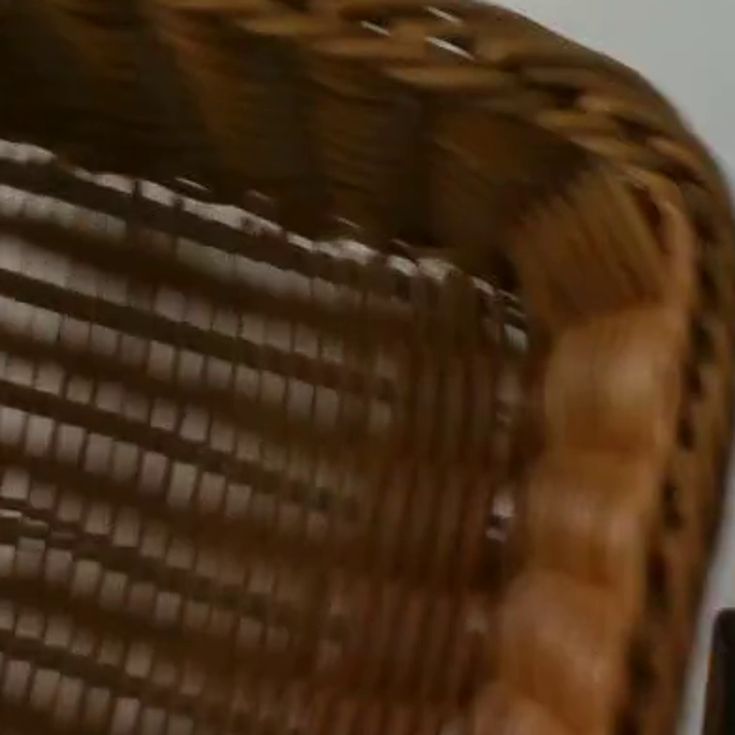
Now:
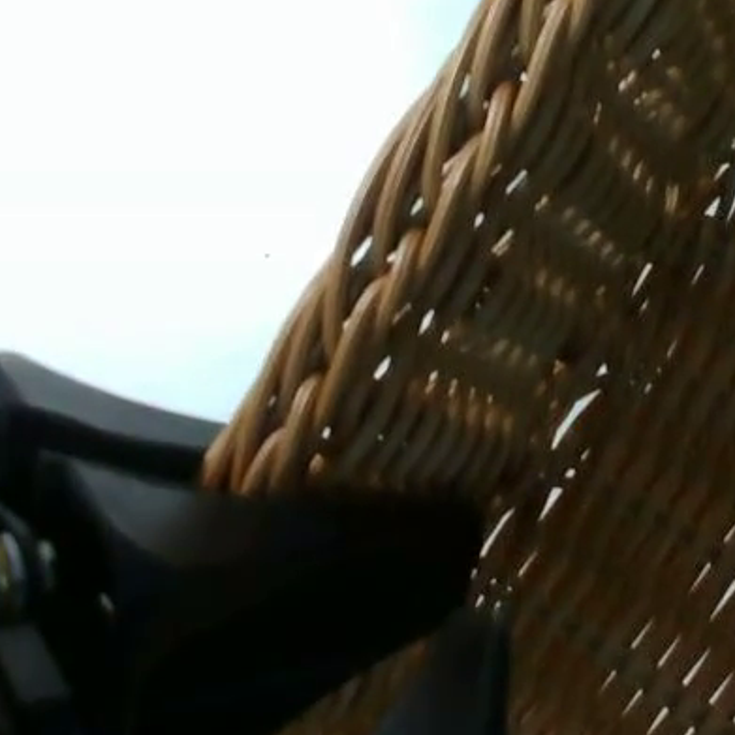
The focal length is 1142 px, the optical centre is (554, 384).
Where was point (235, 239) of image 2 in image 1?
out of view
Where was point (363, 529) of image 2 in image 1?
out of view
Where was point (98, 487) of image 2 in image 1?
out of view
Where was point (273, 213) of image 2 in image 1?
out of view
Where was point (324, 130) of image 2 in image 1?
out of view
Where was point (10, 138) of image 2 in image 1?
out of view
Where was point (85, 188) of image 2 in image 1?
out of view
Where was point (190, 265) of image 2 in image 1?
out of view
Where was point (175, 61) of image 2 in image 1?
out of view
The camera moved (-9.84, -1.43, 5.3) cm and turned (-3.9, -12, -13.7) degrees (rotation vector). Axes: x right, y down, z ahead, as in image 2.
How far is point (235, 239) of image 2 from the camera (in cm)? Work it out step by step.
Same point in image 1: out of view, so can't triangulate
Depth: about 42.2 cm
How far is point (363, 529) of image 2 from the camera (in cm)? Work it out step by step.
Same point in image 1: out of view, so can't triangulate
Depth: about 15.9 cm
